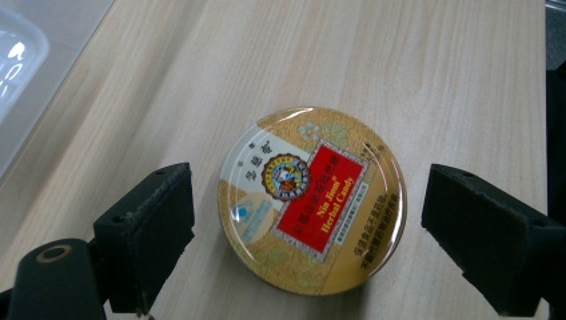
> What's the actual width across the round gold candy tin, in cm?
6.8 centimeters.
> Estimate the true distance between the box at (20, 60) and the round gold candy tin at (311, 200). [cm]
10.1 centimeters.
